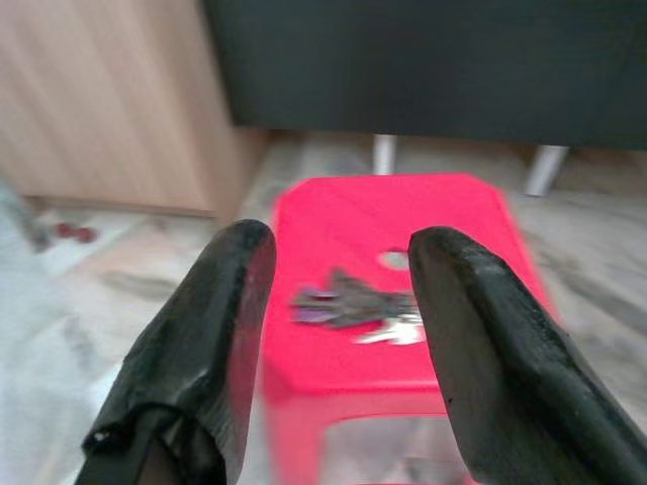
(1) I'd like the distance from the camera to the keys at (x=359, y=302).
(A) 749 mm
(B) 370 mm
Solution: B
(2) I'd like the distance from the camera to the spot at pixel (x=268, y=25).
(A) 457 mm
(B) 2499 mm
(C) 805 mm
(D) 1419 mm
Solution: C
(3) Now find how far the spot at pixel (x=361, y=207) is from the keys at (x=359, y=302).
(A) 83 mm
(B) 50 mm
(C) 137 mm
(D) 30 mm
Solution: C
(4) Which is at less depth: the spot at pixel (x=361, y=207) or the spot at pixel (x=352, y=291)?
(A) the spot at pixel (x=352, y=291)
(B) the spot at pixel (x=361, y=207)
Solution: A
